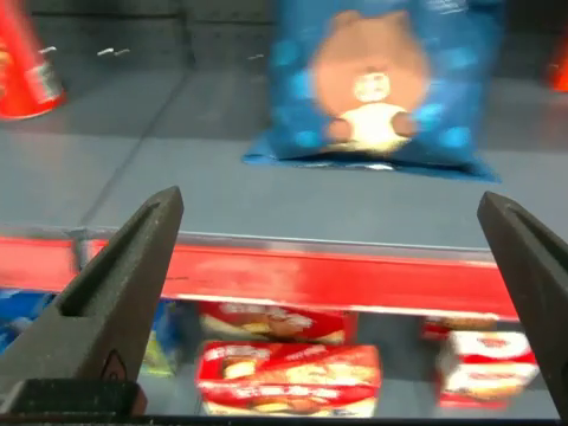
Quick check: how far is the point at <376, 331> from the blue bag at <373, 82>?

47.0 cm

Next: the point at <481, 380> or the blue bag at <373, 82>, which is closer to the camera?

The blue bag at <373, 82>

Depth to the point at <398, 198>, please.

30.2 cm

